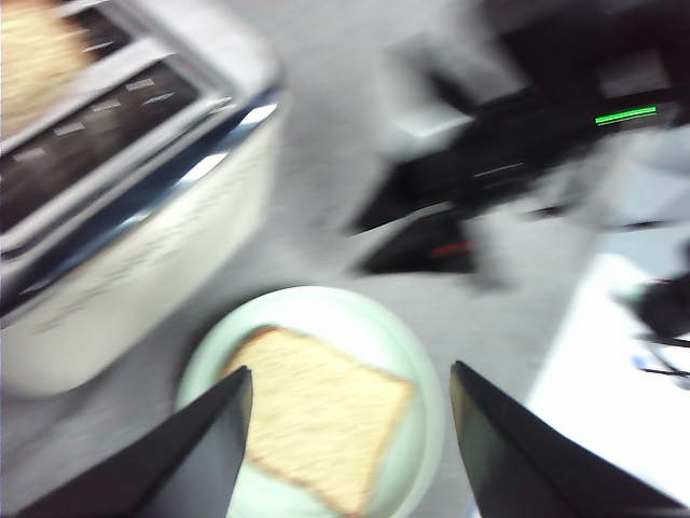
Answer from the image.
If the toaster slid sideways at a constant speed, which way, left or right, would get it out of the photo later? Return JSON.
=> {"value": "right"}
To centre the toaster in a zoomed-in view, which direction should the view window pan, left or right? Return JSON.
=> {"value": "left"}
